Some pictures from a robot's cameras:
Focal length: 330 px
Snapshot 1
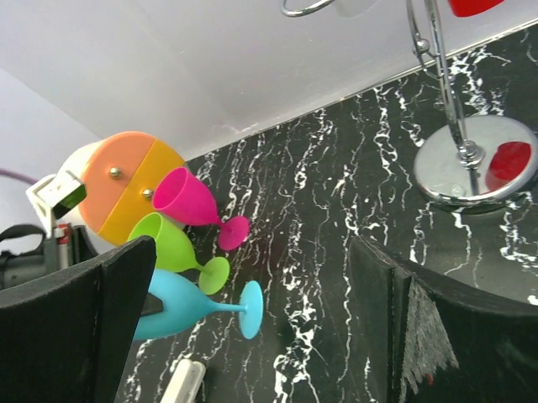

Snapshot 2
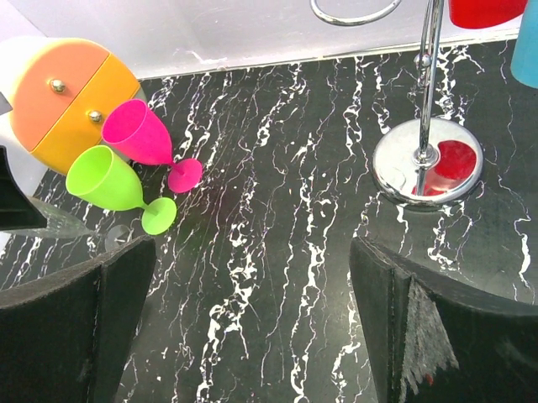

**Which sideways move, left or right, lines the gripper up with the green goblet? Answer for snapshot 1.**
left

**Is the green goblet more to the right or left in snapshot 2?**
left

